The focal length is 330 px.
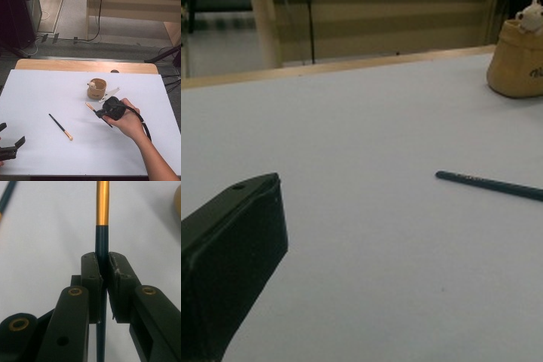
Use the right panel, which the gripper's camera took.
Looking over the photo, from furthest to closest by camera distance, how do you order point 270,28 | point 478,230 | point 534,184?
point 270,28 > point 534,184 > point 478,230

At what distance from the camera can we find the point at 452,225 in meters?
0.214

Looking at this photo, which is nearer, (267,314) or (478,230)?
(267,314)

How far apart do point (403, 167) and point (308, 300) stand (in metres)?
0.132

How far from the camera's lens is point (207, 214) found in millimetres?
73

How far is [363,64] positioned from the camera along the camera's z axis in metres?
0.523

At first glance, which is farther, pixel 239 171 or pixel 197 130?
pixel 197 130

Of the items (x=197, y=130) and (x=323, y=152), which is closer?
(x=323, y=152)

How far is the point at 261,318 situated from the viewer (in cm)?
17.0

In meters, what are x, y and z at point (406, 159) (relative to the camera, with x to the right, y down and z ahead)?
(0.038, -0.018, 0.278)

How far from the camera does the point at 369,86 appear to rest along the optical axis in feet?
1.351

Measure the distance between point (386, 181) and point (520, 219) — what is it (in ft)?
0.334

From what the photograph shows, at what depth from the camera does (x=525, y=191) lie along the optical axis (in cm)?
23.1

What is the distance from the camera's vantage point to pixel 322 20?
1.551m

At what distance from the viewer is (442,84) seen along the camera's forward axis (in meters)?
0.417

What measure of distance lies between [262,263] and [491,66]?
0.395 metres

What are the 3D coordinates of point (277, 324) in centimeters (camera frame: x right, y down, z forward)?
(-3.9, 6.9, 16.7)

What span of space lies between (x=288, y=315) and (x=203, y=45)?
331.3 cm

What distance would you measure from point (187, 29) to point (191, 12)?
16.1 cm

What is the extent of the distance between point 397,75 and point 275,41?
129.1 centimetres

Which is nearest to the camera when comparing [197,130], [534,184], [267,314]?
[267,314]

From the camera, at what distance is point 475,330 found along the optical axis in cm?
15.6

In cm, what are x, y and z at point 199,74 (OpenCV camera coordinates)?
(-108.3, -72.8, 244.6)
